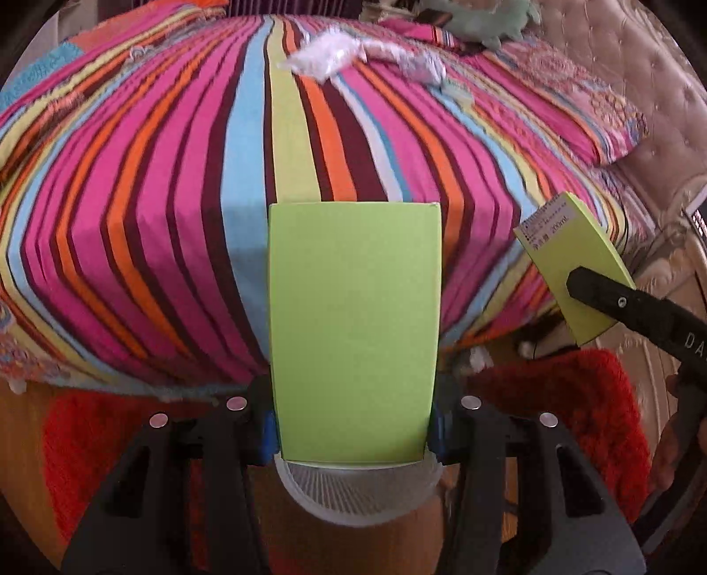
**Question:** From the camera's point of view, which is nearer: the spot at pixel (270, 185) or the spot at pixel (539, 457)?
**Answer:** the spot at pixel (539, 457)

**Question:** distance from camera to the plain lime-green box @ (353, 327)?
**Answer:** around 6.8 cm

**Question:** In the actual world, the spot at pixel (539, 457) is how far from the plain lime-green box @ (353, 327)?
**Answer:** around 6.2 cm

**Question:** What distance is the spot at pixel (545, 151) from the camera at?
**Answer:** around 34.6 cm

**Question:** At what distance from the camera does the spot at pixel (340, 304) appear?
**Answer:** around 6.8 cm

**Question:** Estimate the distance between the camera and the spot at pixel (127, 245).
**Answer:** around 14.5 cm

